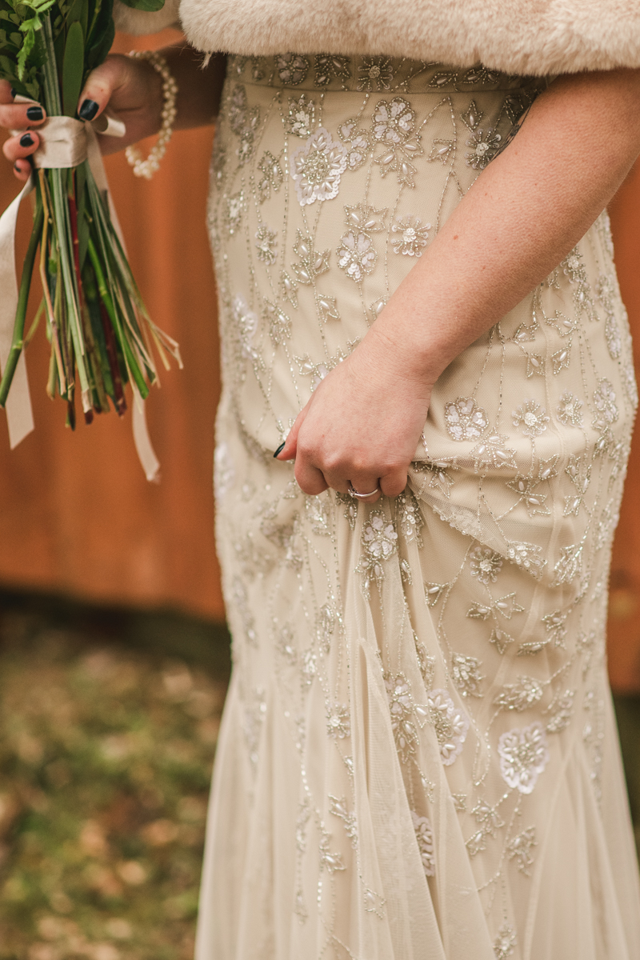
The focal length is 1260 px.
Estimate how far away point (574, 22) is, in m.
0.594
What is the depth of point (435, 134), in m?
0.656
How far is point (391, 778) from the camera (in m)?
0.680
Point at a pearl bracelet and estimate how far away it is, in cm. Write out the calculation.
Location: (166, 116)
Endpoints: (149, 178), (162, 54)
Size in pixels = sqrt((162 - 149)^2 + (178 - 54)^2) = 125 px
Real size ≈ 7.8 cm
Depth = focal length * real size / size in pixels = 1260 * 7.8 / 125 = 78.6 cm
